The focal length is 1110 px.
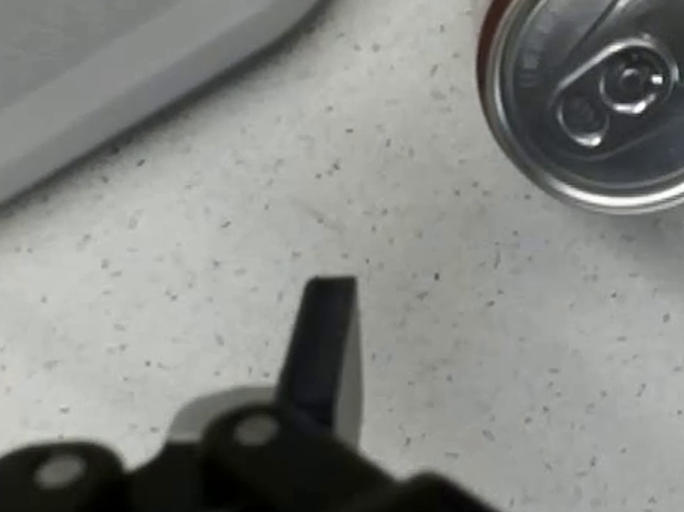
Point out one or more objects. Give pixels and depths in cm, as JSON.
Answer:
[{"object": "can", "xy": [630, 74], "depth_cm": 19.6}]

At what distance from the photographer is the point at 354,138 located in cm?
31.5

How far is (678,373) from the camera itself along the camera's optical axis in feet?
1.085

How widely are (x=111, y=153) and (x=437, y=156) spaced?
0.093 meters

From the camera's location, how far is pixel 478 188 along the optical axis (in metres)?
0.316

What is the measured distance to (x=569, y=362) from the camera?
0.333 m

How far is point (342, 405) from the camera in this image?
133 millimetres

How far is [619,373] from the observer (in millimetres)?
333

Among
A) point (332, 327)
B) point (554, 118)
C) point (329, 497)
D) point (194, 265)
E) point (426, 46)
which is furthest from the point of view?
point (194, 265)

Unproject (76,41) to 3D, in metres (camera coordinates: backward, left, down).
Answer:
(-0.314, 0.073, -0.060)

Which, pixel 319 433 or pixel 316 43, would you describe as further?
pixel 316 43

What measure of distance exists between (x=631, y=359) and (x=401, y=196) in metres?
0.086

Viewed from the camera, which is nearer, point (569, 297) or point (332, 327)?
point (332, 327)

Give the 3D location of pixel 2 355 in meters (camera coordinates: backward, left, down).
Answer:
(-0.354, 0.103, 0.030)

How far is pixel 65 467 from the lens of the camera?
111mm

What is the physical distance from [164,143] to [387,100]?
6.5cm

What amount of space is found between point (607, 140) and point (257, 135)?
13.9 centimetres

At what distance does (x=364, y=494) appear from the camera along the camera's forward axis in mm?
101
